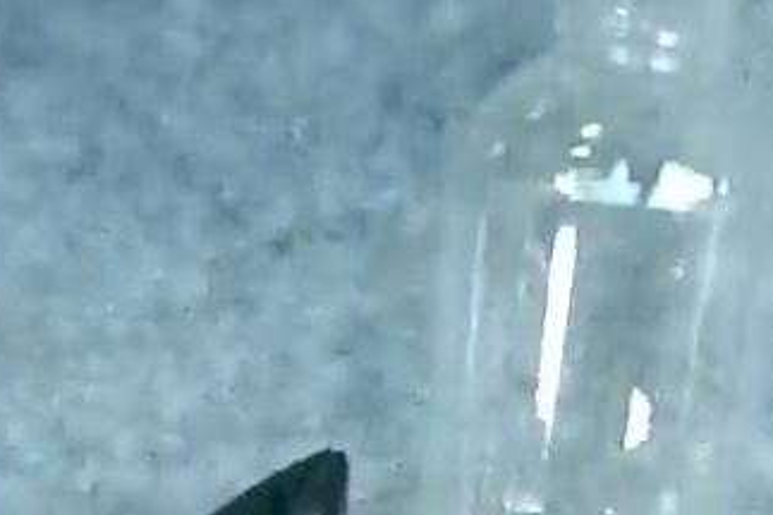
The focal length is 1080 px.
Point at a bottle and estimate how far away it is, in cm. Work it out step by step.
Position in the image: (594, 324)
Edges: (439, 351), (744, 377)
Size in the image = sqrt((744 - 439)^2 + (377 - 351)^2) = 306 px
Actual size ≈ 4.6 cm
Distance = focal length * actual size / size in the image = 1080 * 4.6 / 306 = 16.2 cm
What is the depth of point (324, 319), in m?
0.16
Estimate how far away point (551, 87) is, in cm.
14.5
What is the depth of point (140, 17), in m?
0.14
